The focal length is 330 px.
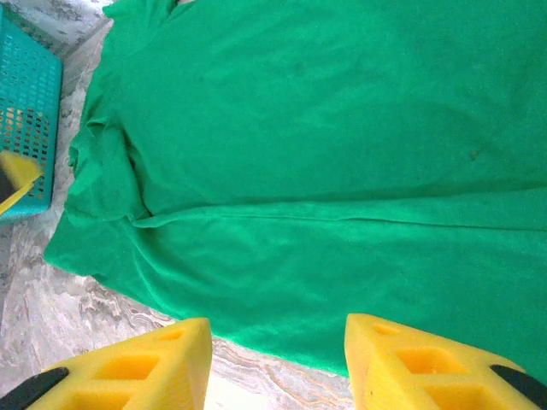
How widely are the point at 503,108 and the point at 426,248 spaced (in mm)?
90

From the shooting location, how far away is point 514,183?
0.588ft

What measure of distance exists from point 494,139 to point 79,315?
1.637 ft

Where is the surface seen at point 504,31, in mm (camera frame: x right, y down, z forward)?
(132, -100, 190)

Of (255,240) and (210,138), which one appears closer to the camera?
(255,240)

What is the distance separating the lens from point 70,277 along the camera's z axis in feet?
1.553

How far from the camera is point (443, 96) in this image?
20.6 cm

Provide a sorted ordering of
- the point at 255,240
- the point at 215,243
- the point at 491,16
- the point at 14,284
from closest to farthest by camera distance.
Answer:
the point at 491,16, the point at 255,240, the point at 215,243, the point at 14,284

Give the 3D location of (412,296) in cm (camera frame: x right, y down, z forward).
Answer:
(8.3, 5.5, 20.1)

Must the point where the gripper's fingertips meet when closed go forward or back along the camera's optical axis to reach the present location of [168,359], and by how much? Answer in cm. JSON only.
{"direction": "back", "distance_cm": 2.6}

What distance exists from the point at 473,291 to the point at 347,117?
0.459 feet

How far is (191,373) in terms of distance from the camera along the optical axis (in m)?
0.075

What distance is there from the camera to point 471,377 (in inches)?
2.33

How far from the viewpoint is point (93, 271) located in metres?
0.411

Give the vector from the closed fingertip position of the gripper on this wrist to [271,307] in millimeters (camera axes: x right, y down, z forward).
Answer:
(-4, 43, 164)

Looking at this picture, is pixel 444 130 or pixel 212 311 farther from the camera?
pixel 212 311

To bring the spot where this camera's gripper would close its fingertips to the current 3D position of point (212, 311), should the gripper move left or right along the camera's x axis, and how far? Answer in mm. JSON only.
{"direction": "left", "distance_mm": 55}

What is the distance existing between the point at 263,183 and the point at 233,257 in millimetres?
69

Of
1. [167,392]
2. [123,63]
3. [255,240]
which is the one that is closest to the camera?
[167,392]

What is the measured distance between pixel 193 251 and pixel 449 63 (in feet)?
0.833

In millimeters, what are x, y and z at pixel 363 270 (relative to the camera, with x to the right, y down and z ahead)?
(59, 43, 221)

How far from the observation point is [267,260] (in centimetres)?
26.7

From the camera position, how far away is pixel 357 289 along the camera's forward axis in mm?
222

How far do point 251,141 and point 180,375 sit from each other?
0.808 feet

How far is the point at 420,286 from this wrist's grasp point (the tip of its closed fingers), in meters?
0.137

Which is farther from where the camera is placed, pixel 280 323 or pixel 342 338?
pixel 280 323

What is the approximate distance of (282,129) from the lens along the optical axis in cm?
27.8
